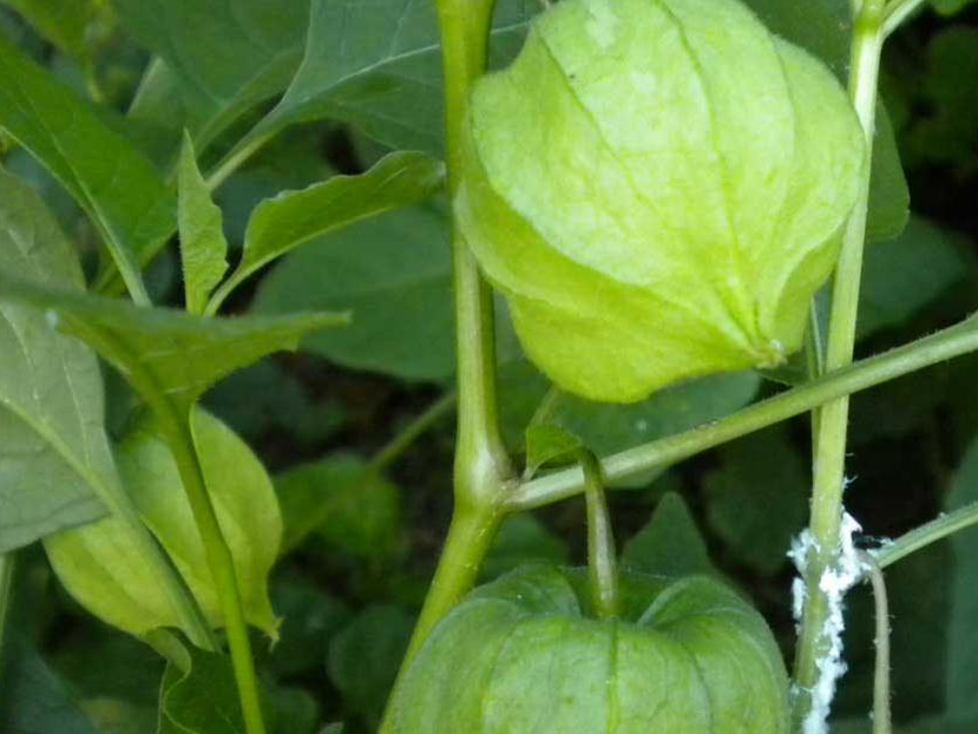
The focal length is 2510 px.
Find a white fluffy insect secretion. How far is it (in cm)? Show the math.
Position in the image: (834, 609)
Endpoints: (820, 733), (842, 512)
Apparent size = sqrt((842 - 820)^2 + (733 - 512)^2) = 222 px
Real size: about 2.3 cm
Depth = focal length * real size / apparent size = 2510 * 2.3 / 222 = 26.0 cm
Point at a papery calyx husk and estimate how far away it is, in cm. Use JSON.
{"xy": [658, 185], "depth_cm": 22.6}
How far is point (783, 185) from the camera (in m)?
0.23
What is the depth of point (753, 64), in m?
0.23
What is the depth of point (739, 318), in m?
0.23
